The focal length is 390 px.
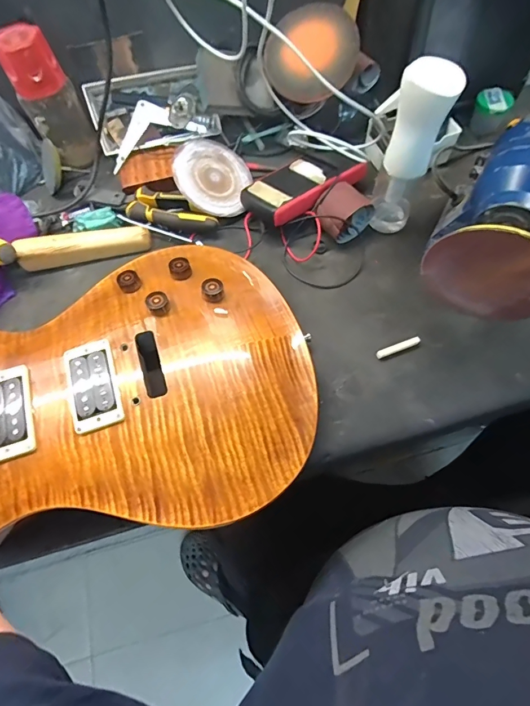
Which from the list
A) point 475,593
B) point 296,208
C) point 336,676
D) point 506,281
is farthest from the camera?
point 296,208

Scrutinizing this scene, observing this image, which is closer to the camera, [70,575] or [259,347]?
[259,347]

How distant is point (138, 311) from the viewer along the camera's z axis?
17.13 inches

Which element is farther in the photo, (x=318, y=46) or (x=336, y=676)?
(x=318, y=46)

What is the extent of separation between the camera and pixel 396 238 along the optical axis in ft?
1.73

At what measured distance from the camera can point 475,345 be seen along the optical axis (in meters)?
0.46

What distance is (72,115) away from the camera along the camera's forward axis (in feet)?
1.79

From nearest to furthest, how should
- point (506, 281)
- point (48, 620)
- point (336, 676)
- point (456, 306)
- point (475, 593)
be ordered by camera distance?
point (336, 676), point (475, 593), point (506, 281), point (456, 306), point (48, 620)

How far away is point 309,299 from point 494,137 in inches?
16.22

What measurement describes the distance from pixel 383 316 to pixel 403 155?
18.3 centimetres

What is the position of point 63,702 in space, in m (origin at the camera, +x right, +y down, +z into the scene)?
(-0.101, 0.176, 0.196)

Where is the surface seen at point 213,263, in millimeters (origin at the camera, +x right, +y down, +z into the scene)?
(-61, -107, 468)

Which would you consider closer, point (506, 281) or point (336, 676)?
point (336, 676)

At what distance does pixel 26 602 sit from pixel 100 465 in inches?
32.71

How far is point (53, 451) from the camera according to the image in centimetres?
37.0

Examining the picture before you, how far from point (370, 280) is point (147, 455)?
1.107 ft

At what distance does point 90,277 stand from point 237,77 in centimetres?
33.4

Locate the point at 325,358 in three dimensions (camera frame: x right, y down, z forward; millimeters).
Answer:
(72, 6, 461)

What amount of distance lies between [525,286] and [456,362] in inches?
4.65

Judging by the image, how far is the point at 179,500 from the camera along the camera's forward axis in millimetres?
362

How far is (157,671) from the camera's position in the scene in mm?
963

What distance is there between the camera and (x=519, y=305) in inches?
15.10

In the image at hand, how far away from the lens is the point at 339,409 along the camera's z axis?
43.6 centimetres
